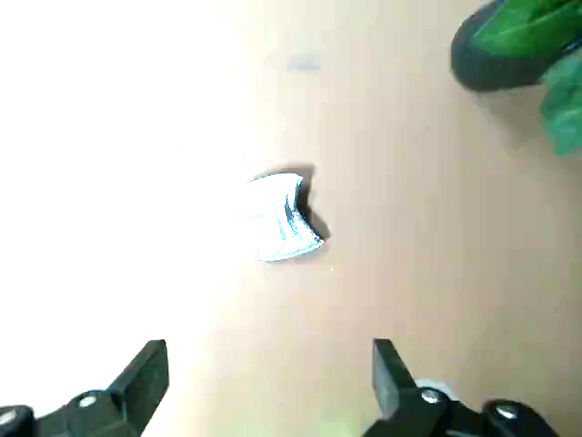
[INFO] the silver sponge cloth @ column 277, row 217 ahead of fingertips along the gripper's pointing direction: 32.5 cm
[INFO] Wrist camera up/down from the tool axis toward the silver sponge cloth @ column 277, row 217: up
